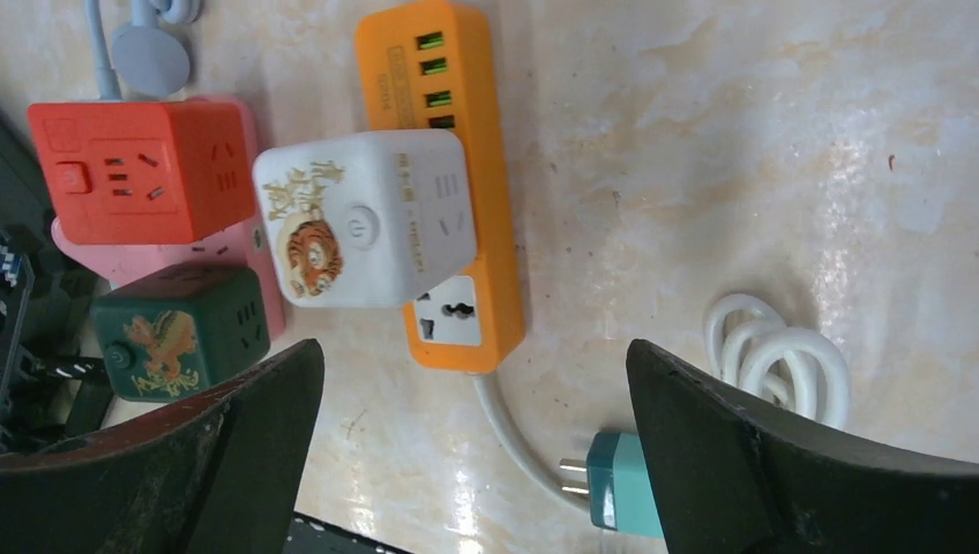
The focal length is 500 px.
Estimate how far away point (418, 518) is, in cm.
32.8
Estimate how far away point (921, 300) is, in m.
0.18
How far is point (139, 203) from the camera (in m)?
0.21
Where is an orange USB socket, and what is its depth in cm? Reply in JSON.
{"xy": [423, 39], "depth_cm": 19.7}
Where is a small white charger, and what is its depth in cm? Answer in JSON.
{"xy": [365, 204], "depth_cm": 15.5}
